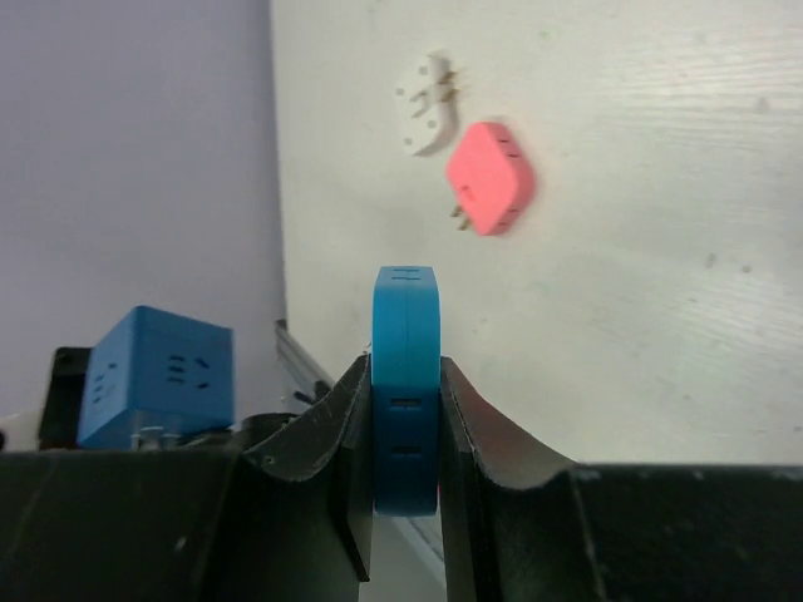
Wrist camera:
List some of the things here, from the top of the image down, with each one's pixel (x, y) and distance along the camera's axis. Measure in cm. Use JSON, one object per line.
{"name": "pink plug adapter", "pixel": [489, 174], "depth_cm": 31.2}
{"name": "blue power strip cube", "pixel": [405, 351], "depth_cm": 11.4}
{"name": "blue power strip cube", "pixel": [167, 374], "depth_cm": 24.8}

